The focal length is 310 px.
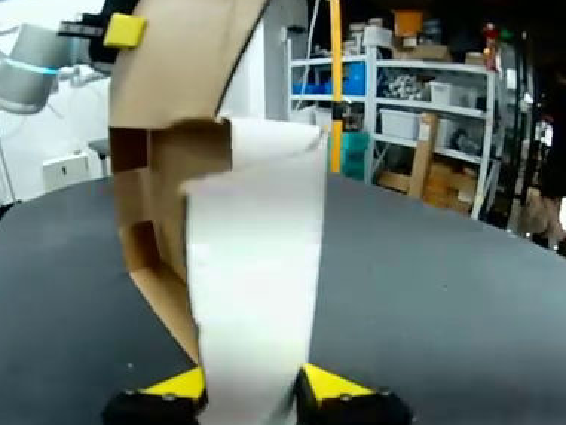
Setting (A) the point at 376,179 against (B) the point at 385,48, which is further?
(A) the point at 376,179

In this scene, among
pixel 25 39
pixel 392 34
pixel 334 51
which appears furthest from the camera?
pixel 392 34

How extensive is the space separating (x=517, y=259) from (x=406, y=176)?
2.579 meters

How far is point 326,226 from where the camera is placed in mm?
405

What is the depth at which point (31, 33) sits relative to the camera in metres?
0.286

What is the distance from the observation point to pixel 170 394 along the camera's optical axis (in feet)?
0.254

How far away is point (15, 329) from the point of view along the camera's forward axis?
172 mm

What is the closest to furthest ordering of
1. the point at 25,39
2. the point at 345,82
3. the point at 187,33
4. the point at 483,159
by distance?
1. the point at 187,33
2. the point at 25,39
3. the point at 483,159
4. the point at 345,82

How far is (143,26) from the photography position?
0.170 meters

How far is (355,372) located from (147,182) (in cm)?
22.9

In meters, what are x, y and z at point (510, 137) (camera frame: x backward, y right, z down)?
(-2.119, 1.974, -0.699)

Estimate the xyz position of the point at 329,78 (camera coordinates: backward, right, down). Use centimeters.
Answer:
(-338.2, 55.7, -157.4)

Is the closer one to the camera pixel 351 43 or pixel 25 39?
pixel 25 39

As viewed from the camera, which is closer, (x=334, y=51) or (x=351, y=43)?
(x=334, y=51)

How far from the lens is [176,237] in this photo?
0.802 ft

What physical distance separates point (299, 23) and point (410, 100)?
2.006 metres

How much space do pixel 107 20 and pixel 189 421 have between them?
0.312 metres

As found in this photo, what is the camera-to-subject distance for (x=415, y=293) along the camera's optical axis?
0.850ft

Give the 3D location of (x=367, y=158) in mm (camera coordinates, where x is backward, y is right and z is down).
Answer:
(-2907, 819, -530)

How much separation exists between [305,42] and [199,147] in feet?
12.978

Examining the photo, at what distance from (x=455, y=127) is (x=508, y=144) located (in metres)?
0.538

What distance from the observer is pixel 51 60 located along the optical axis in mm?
329

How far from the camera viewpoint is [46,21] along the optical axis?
0.296 m
